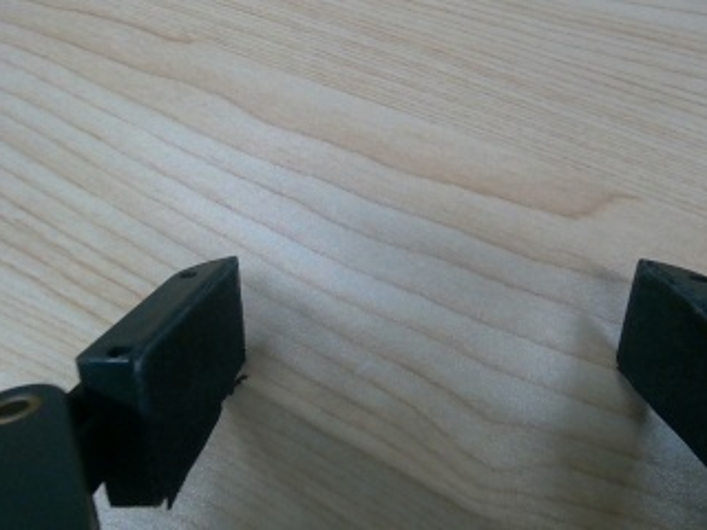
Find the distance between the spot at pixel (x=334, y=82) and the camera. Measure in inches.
I'd estimate 6 in.
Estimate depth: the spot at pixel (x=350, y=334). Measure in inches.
4 in or so.
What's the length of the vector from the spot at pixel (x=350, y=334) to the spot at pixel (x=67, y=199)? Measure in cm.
It's about 8 cm.
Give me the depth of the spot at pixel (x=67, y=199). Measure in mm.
Somewhere near 128 mm.
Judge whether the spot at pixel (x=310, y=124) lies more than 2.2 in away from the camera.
Yep.
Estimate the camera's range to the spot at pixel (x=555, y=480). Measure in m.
Approximately 0.09 m.
